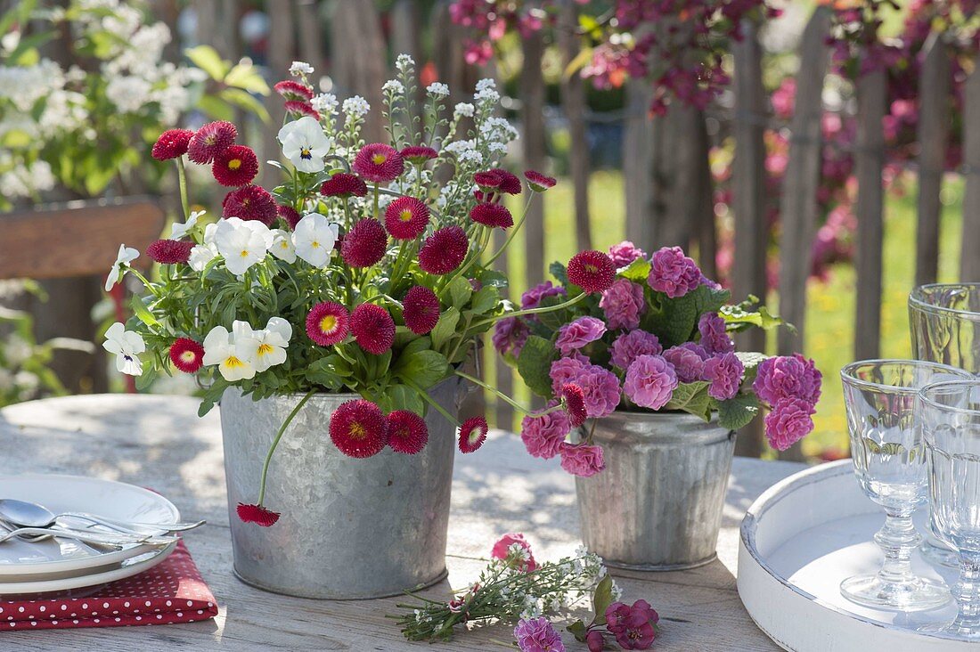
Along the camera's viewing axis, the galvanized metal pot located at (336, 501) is 44 inches out.
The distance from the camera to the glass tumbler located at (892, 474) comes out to 42 inches.
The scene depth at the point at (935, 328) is 46 inches.
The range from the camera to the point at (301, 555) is 45 inches.
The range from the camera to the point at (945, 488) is 40 inches.
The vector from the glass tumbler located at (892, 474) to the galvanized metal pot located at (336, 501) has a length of 14 inches.
